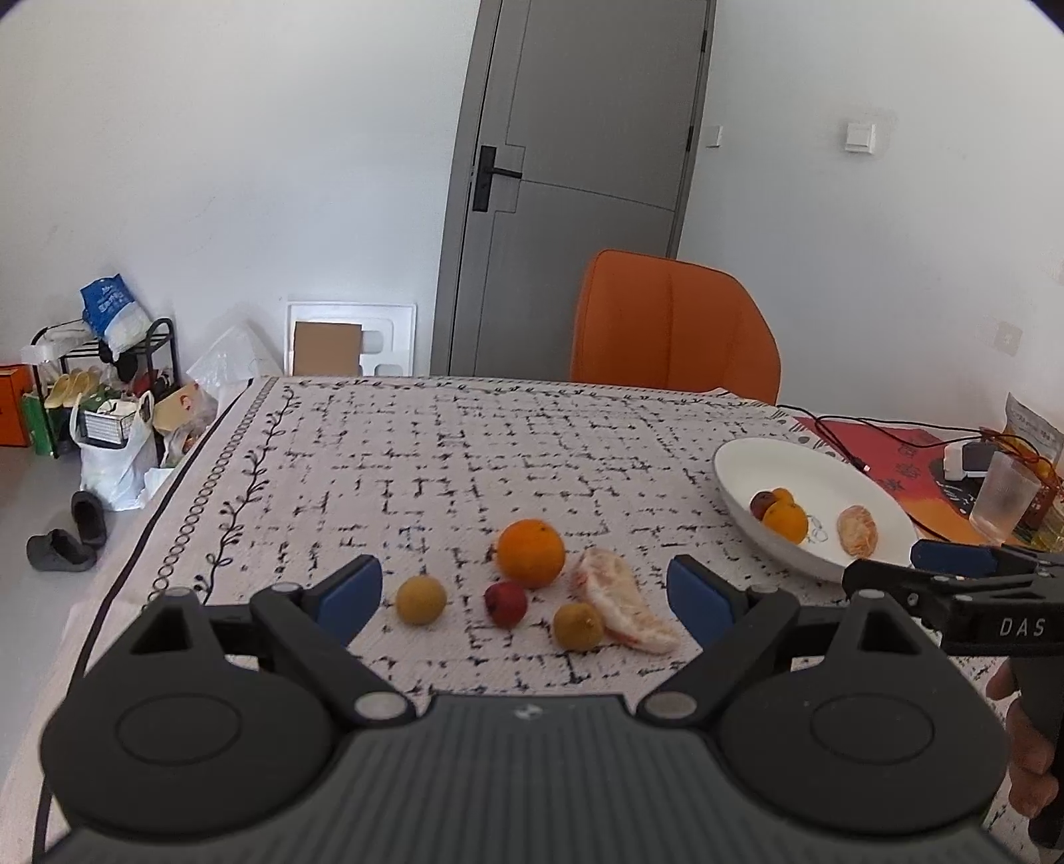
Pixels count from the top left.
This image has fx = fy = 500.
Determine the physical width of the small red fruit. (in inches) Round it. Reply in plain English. roughly 1 inch
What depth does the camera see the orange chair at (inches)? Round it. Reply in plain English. Looks like 36 inches.
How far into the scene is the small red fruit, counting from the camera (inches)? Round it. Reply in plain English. Looks like 10 inches.
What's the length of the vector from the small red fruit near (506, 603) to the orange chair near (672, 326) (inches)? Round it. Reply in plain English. The distance is about 31 inches.
